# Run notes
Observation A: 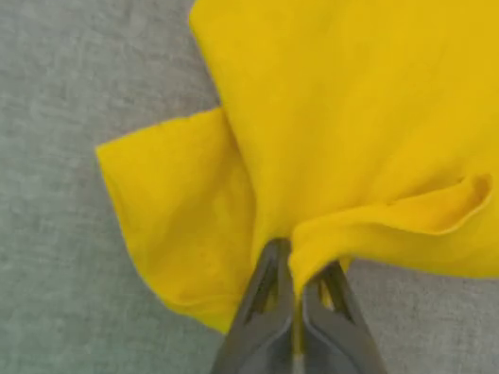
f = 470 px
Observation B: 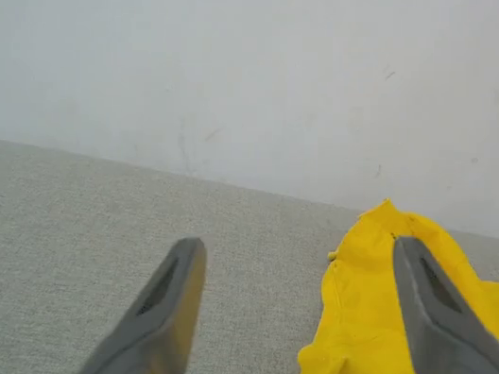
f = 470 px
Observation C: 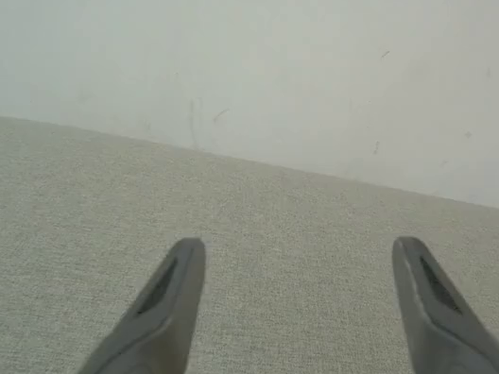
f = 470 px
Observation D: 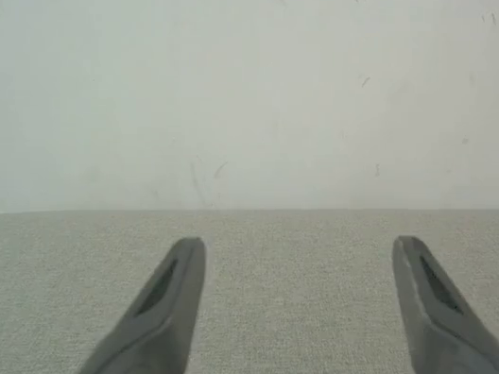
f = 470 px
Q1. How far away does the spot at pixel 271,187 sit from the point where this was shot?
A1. about 68.7 centimetres

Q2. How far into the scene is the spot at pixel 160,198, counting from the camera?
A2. about 70.0 centimetres

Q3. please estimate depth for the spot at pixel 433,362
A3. about 7.7 centimetres

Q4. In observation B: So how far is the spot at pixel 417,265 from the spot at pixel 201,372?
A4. about 19.2 centimetres

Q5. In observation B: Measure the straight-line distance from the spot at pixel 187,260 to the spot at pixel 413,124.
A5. about 54.7 centimetres

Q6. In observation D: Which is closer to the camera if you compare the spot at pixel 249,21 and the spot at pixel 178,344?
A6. the spot at pixel 178,344

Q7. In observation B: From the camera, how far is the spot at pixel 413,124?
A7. about 58.9 centimetres

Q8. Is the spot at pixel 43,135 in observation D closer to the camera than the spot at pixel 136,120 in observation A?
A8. no

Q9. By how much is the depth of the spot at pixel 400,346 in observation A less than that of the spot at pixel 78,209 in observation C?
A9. 24.1 centimetres

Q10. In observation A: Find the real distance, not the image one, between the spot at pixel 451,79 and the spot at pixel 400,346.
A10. about 7.9 centimetres

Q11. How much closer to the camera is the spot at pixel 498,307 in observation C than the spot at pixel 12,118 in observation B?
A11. 30.5 centimetres

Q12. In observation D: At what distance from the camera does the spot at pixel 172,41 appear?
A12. about 61.1 centimetres

